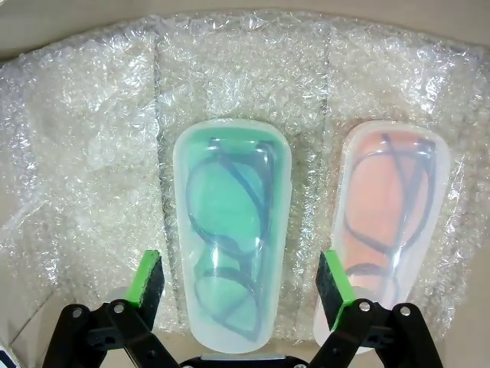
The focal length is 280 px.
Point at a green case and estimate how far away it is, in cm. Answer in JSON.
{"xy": [230, 231], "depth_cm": 15.2}
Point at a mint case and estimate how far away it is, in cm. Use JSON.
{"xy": [230, 192], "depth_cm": 14.5}
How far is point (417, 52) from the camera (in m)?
0.119
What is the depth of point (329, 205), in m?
0.164
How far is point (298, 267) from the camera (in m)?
0.184
